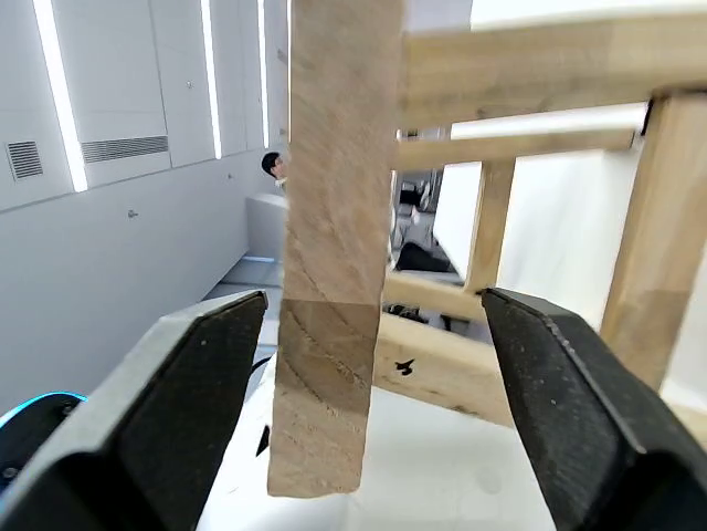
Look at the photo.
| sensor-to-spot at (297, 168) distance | 3 in |
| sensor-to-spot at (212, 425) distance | 3 in |
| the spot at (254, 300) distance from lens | 4 in |
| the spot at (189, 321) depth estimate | 3 in |
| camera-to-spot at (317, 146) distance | 3 in |
